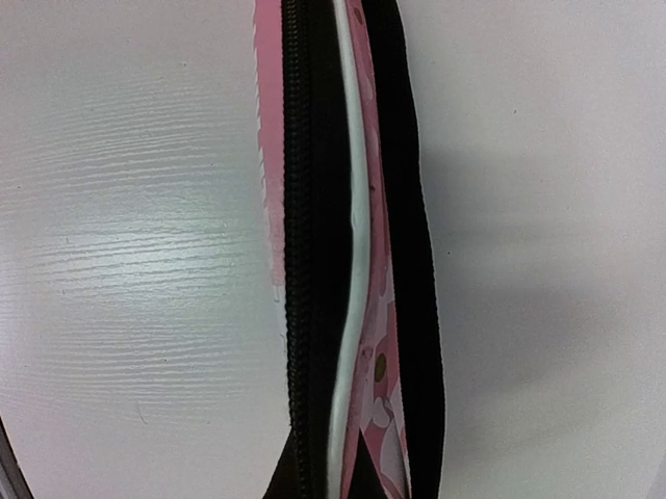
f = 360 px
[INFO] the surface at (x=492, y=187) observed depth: 8.2 in
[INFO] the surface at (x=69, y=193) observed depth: 7.2 in
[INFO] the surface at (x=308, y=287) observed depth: 2.4 in
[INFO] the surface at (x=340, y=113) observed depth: 2.5 in
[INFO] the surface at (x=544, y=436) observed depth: 9.1 in
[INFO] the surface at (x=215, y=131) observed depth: 7.5 in
